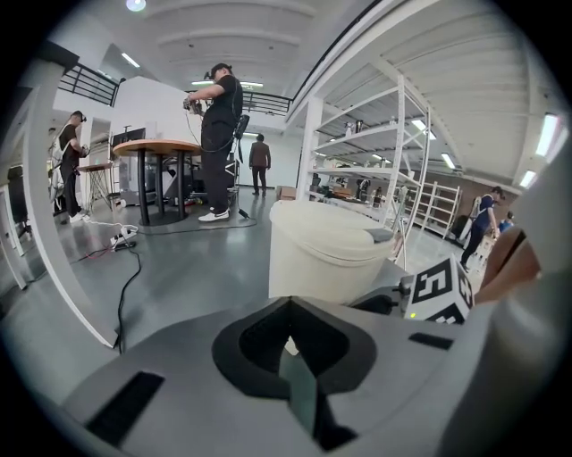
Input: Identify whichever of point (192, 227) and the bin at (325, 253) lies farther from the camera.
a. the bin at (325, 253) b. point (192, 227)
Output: b.
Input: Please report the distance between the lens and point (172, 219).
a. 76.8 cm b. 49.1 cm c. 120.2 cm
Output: c.
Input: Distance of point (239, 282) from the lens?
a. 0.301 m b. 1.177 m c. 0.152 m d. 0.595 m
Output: d.
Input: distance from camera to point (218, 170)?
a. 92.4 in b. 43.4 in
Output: b.
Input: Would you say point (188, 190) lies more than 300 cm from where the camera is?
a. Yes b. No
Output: b.
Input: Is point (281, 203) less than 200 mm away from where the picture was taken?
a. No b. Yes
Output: a.
